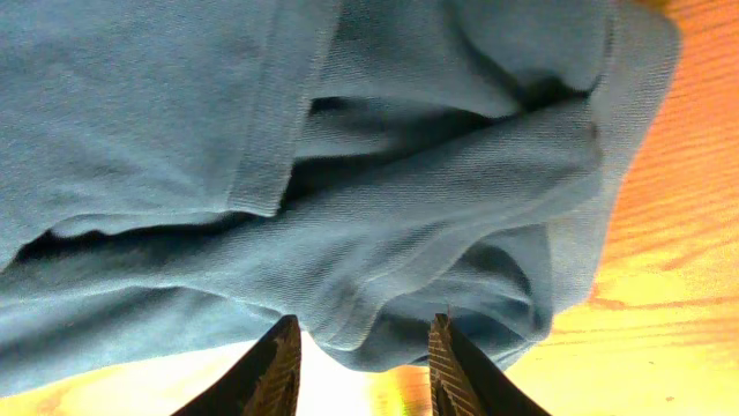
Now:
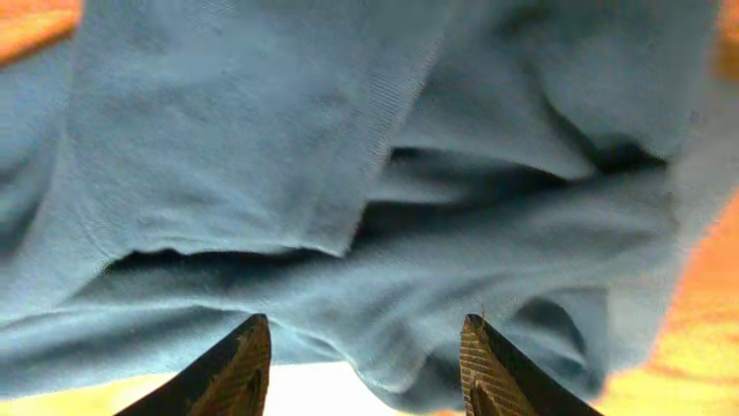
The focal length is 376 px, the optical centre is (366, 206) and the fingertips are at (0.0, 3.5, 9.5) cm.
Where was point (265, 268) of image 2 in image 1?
[196, 239]
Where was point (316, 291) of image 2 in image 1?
[255, 257]
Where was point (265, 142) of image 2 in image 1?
[173, 101]
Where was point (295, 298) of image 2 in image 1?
[233, 267]
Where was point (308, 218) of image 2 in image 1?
[234, 180]
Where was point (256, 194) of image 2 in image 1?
[174, 159]
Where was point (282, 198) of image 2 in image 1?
[203, 161]
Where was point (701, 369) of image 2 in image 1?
[638, 296]
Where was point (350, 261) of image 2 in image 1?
[284, 222]
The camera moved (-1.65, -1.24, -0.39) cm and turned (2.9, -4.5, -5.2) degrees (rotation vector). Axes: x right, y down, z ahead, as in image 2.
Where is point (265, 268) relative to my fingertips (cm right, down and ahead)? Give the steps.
Same point in image 1: (196, 239)
Lens distortion: small
Without the rotation = (196, 239) rotated by (-2.9, 4.5, 5.2) degrees = (227, 243)
Disparity in x = 227 - 265 = -38 px
Pixels from centre = 227 - 366 = -139 px
Depth = (focal length × move right - pixels from centre × move ahead) / disparity = (376 × (-1.65) - (-139) × (-0.39)) / (-38) = (-620.4 - 54.21) / (-38) = -674.61 / (-38) = 17.8 cm
Right of the camera = (x - centre x) × depth / focal length = (265 - 366) × 17.8 / 376 = -4.8 cm
Down from the camera = (y - centre y) × depth / focal length = (268 - 206) × 17.8 / 376 = 2.9 cm
From the fingertips = (right, down, depth) - fingertips = (-4.8, 2.9, 17.8) - (0.0, 3.5, 9.5) = (-4.8, -0.6, 8.3) cm
Is that point where the fingertips would close? no
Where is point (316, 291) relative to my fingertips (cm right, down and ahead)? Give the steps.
Same point in image 1: (255, 257)
Lens distortion: small
Without the rotation = (255, 257) rotated by (-2.9, 4.5, 5.2) degrees = (281, 266)
Disparity in x = 281 - 316 = -35 px
Pixels from centre = 281 - 366 = -85 px
Depth = (focal length × move right - pixels from centre × move ahead) / disparity = (376 × (-1.65) - (-85) × (-0.39)) / (-35) = (-620.4 - 33.15) / (-35) = -653.55 / (-35) = 18.7 cm
Right of the camera = (x - centre x) × depth / focal length = (316 - 366) × 18.7 / 376 = -2.5 cm
Down from the camera = (y - centre y) × depth / focal length = (291 - 206) × 18.7 / 376 = 4.2 cm
From the fingertips = (right, down, depth) - fingertips = (-2.5, 4.2, 18.7) - (0.0, 3.5, 9.5) = (-2.5, 0.7, 9.2) cm
Is that point where the fingertips would close? no
